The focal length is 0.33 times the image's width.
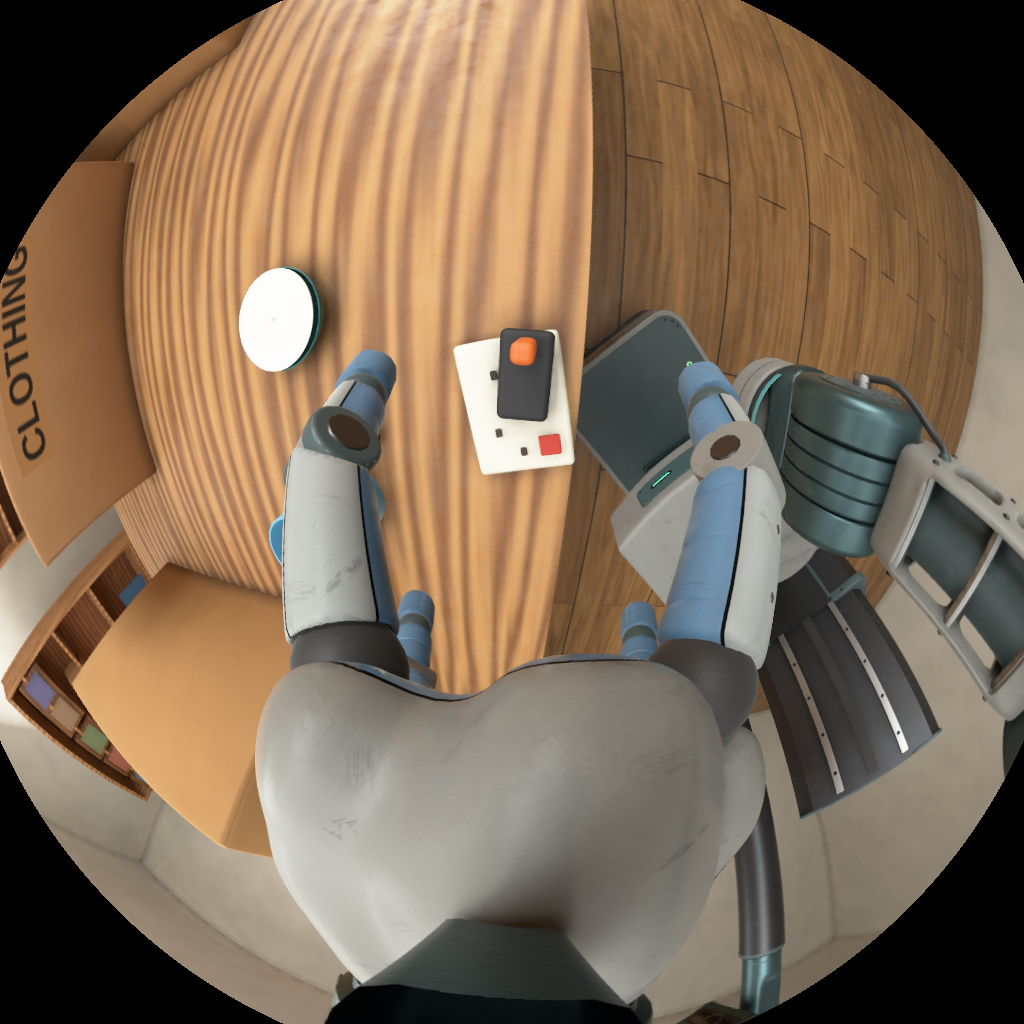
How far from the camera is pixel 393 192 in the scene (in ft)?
0.882

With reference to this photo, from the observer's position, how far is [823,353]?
2.813 feet

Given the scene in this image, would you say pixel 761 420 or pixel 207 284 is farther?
pixel 207 284

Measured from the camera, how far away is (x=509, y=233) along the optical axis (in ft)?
0.989

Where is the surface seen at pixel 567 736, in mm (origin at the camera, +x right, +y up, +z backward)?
(5, -21, -26)

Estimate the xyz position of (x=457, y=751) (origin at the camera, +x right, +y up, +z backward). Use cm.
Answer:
(-0.6, -2.6, -2.9)

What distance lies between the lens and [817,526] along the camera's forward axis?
16.4cm

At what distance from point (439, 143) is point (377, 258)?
180 millimetres

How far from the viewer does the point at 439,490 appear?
0.499 meters

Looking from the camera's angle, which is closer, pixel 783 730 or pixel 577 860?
pixel 577 860

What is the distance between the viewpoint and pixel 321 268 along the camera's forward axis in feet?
1.062

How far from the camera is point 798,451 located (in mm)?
171

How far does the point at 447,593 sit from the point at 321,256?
23.67 inches

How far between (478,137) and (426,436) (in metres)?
0.423

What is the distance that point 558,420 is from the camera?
412 mm

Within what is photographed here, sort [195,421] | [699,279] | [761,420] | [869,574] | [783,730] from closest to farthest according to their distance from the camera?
[761,420] → [783,730] → [195,421] → [699,279] → [869,574]

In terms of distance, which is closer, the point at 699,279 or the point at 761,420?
the point at 761,420

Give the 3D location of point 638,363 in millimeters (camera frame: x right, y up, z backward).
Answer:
(343, 402, -812)

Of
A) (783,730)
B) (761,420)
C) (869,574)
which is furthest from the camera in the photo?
(869,574)

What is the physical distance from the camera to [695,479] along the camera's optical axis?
363mm

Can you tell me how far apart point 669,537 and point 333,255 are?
0.590 metres

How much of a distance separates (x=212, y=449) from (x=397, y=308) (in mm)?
498

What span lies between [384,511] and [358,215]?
45.1cm
